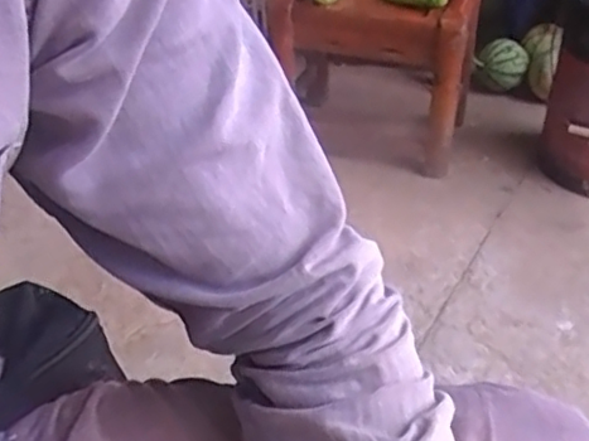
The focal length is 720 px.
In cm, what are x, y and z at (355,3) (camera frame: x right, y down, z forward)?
(12.5, -45.0, 146.9)

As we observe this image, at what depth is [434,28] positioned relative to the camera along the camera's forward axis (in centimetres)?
132.0

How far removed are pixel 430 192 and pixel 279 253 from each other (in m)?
1.131

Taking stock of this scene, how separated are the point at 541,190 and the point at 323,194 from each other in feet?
3.944

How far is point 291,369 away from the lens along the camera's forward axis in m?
0.336

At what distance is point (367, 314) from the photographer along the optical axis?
34.1cm

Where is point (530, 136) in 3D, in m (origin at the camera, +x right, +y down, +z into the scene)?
(0.520, -0.185, 1.555)

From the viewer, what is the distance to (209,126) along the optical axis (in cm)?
28.4

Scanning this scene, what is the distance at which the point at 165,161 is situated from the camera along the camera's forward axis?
286 mm

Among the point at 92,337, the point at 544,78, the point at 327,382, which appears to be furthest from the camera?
the point at 544,78

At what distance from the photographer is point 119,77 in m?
0.253

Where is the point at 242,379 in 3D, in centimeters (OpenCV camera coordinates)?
(-2.6, 8.0, 37.2)

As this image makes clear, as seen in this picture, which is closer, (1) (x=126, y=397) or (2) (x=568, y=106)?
(1) (x=126, y=397)

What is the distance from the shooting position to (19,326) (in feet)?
1.630

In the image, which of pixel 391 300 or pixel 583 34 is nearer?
pixel 391 300

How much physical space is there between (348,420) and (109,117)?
16.3cm

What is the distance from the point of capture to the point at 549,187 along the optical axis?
1.432 m

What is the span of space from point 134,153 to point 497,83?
5.200ft

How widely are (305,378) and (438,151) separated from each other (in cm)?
114.4

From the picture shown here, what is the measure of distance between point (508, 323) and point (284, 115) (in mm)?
892

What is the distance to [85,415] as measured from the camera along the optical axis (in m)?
0.419

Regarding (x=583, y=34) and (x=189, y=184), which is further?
(x=583, y=34)

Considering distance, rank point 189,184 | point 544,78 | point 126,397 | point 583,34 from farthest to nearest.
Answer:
1. point 544,78
2. point 583,34
3. point 126,397
4. point 189,184
